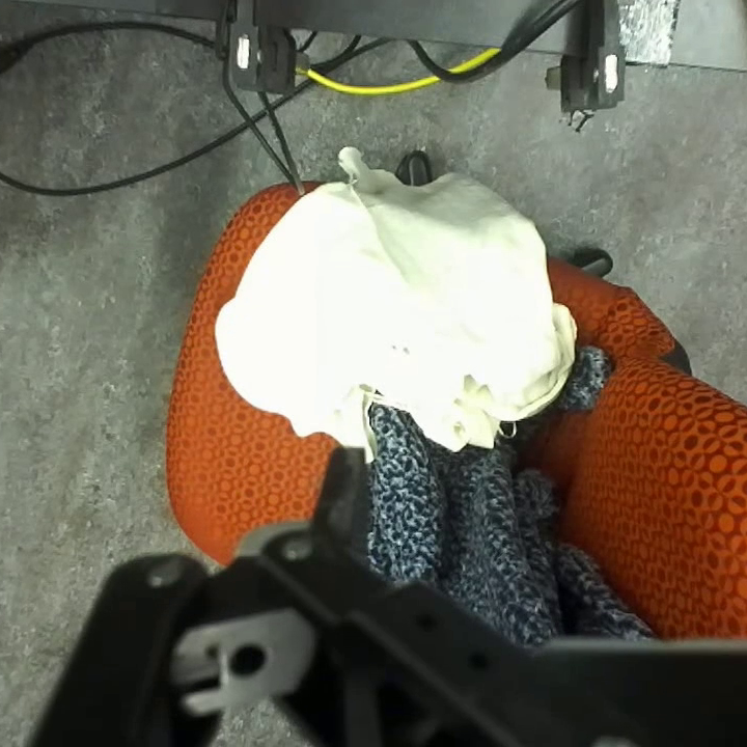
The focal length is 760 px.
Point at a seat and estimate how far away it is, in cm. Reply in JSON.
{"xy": [660, 463], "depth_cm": 56.8}
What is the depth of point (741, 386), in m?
1.403
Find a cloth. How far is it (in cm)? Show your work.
Location: (392, 304)
Opposite edges: (269, 233), (543, 407)
Span in the image = √((543 − 269)² + (407 − 233)²) = 325 px
Real span ≈ 34.5 cm
Depth = focal length × real span / span in the image = 760 × 34.5 / 325 = 80.7 cm
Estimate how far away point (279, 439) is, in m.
0.906
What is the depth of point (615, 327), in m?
0.815
